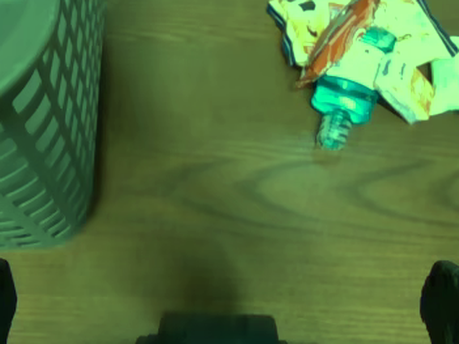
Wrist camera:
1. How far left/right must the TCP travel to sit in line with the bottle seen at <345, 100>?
5.7 inches right
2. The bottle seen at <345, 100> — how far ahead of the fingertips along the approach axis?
roughly 14.7 inches
